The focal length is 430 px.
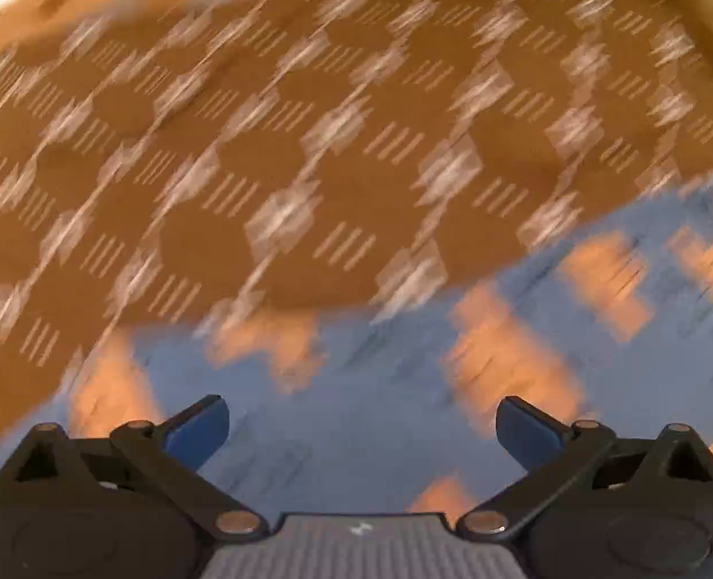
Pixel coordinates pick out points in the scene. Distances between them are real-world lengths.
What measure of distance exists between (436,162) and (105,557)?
24.9 cm

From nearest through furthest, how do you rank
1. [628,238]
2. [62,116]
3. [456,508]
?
[456,508] < [628,238] < [62,116]

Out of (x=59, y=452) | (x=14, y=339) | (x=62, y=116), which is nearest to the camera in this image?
(x=59, y=452)

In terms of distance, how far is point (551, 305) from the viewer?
0.215 meters

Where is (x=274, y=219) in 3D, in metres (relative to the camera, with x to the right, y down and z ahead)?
(-0.046, -0.040, 0.235)

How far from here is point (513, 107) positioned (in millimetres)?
250

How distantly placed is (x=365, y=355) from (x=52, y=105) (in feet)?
1.058

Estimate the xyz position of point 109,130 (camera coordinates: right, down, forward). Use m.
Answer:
(-0.193, -0.124, 0.271)

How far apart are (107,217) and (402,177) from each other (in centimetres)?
19.7

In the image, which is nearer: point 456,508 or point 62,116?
point 456,508

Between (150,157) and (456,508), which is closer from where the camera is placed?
(456,508)

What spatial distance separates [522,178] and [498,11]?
0.157 metres

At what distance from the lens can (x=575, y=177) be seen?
0.244 metres

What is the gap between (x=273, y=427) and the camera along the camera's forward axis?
0.609 ft

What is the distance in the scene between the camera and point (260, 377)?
0.648 ft

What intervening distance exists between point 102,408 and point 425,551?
0.640 ft

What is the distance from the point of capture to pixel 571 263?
22.6 cm

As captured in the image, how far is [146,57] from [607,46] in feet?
1.277

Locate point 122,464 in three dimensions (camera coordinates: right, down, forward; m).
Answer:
(-0.050, 0.037, 0.075)

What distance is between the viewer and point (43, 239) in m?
0.230

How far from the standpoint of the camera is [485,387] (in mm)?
195

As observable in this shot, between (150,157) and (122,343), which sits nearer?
(122,343)

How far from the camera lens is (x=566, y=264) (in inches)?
8.91
